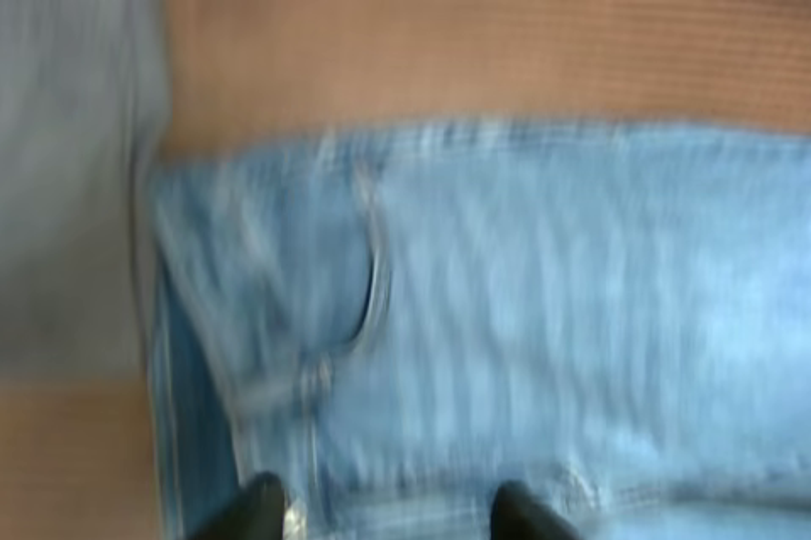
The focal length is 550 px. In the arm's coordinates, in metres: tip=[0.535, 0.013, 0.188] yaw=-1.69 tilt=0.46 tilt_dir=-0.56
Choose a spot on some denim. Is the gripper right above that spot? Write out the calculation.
Denim: pixel (590, 310)
Spot straight below the gripper: (312, 354)
Gap right in the picture ≈ 0.158 m
Gap up in the picture ≈ 0.023 m
Picture right, in the arm's axes = (cos(yaw), sin(yaw)) = (cos(-1.69), sin(-1.69)) = (-0.119, -0.993)
Picture up, in the arm's axes = (-sin(yaw), cos(yaw)) = (0.993, -0.119)
Move = gap right × picture right + gap up × picture up = 0.158 × (-0.119, -0.993) + 0.023 × (0.993, -0.119) = (0.004, -0.160) m
Goal = tip + move = (0.535, 0.013) + (0.004, -0.160) = (0.539, -0.147) m
Length of the move = √(0.004² + (-0.160)²) = 0.160 m
Lined up (within 0.02 m)? 0.160 ≥ 0.02, so no
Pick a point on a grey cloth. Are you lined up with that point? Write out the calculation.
Grey cloth: pixel (7, 90)
Spot straight below the gripper: (312, 354)
Gap right in the picture ≈ -0.141 m
Gap up in the picture ≈ 0.124 m
Picture right, in the arm's axes = (cos(yaw), sin(yaw)) = (cos(-1.69), sin(-1.69)) = (-0.119, -0.993)
Picture up, in the arm's axes = (-sin(yaw), cos(yaw)) = (0.993, -0.119)
Move = gap right × picture right + gap up × picture up = -0.141 × (-0.119, -0.993) + 0.124 × (0.993, -0.119) = (0.140, 0.125) m
Goal = tip + move = (0.535, 0.013) + (0.140, 0.125) = (0.675, 0.138) m
Length of the move = √(0.140² + 0.125²) = 0.188 m
Lined up (within 0.02 m)? 0.188 ≥ 0.02, so no
